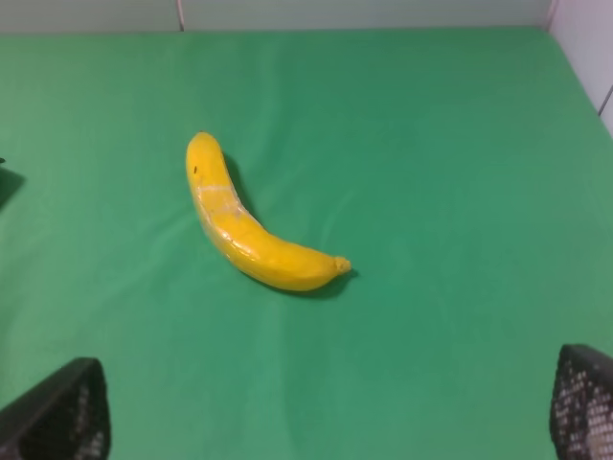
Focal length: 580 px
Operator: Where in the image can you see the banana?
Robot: <243, 230>
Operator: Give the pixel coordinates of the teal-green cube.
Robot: I don't see any teal-green cube in this image.
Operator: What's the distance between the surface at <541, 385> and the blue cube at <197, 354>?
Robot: There isn't a blue cube in this view.
